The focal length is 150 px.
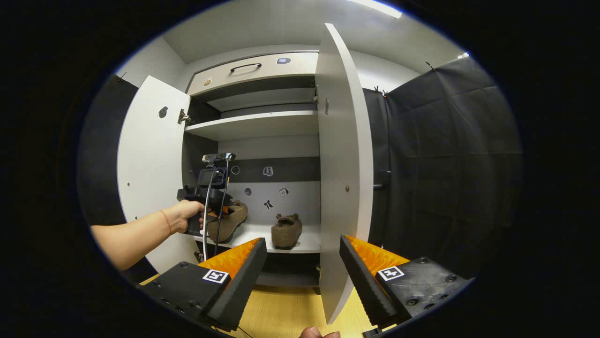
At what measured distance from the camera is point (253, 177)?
70.1 cm

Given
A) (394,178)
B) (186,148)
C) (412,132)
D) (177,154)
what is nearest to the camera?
(177,154)

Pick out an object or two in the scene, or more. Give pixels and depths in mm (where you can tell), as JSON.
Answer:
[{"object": "shoe", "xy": [232, 218]}, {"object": "white cabinet", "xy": [255, 126], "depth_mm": 484}]

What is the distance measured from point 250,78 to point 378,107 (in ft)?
3.590

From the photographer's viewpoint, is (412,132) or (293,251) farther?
(412,132)

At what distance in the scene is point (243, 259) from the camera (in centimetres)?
9.4

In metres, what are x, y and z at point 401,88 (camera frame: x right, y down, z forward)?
(0.798, -0.748, 0.803)

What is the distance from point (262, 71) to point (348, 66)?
1.287ft

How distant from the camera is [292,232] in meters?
0.432

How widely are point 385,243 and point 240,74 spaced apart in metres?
1.528

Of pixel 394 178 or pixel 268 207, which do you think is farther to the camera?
pixel 394 178

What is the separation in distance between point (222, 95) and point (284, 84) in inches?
9.62

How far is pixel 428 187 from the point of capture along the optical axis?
676 millimetres

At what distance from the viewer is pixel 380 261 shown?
3.09 inches

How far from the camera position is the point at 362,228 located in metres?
0.132

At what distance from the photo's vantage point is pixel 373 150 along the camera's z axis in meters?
1.039

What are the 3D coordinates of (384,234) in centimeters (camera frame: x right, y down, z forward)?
(70.2, 58.3, 102.0)

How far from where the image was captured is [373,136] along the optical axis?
1.038 m
